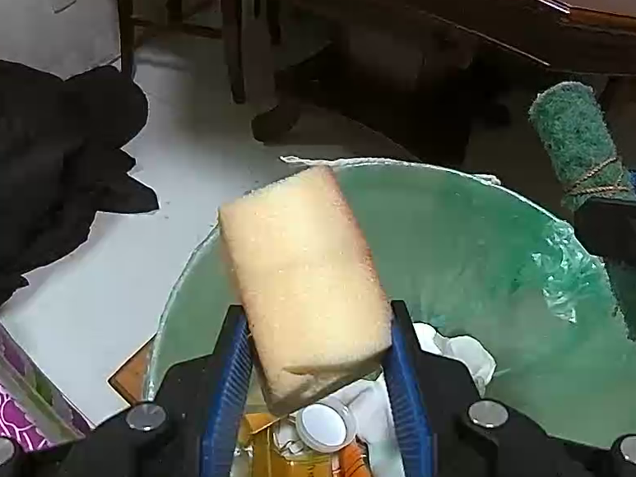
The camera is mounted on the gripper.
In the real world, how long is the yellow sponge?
about 4.9 centimeters
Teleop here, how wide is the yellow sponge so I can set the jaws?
about 3.1 centimeters
